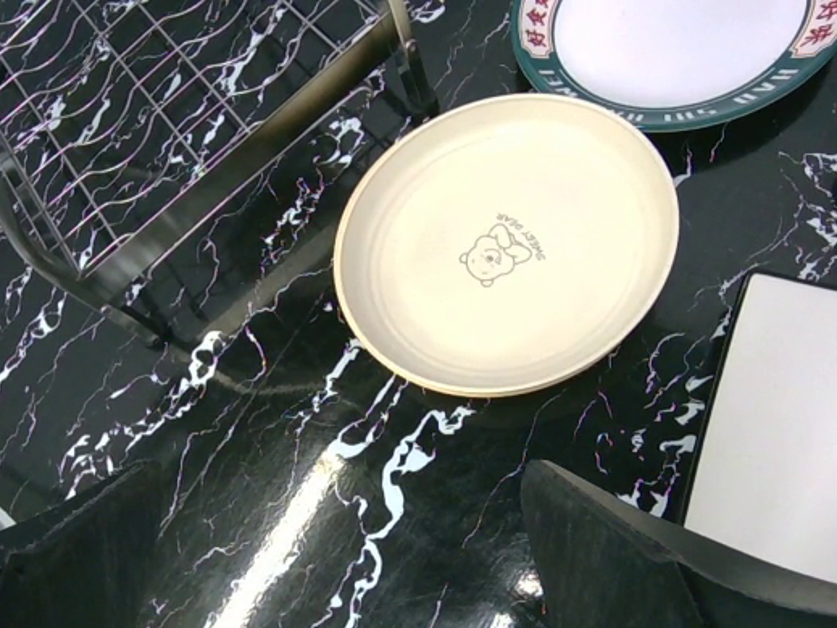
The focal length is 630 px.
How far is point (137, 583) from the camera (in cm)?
13.2
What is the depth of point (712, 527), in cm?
31.2
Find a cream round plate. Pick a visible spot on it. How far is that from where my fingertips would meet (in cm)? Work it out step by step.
Where the fingertips would meet: at (340, 476), depth ~ 14.9 cm
Cream round plate: at (513, 242), depth ~ 39.1 cm
Ahead = object depth - fingertip depth = 39.1 - 14.9 = 24.2 cm
Right of the fingertips ~ 10.4 cm
Down from the fingertips ~ -11.3 cm
Total distance = sqrt(ahead**2 + right**2 + down**2) = sqrt(24.2**2 + 10.4**2 + (-11.3)**2) = 28.7 cm
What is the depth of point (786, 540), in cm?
30.1
